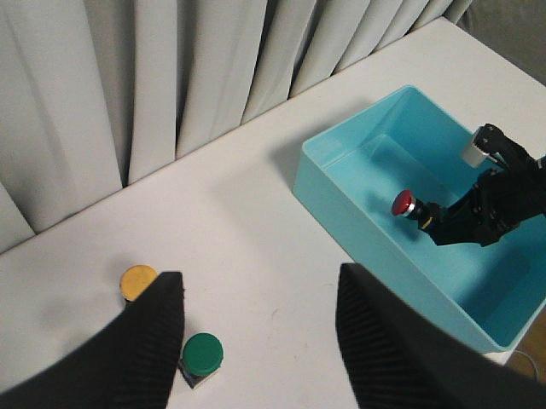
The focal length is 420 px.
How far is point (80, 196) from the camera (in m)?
0.507
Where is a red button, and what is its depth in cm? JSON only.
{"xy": [403, 202], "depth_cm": 56.0}
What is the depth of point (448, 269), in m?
0.584
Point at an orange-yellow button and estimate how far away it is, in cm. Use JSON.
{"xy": [137, 277], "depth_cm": 42.7}
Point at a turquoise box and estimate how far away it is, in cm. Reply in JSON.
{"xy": [482, 293], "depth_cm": 57.4}
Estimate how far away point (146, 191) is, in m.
0.569
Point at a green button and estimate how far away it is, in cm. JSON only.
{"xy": [203, 351], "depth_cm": 40.3}
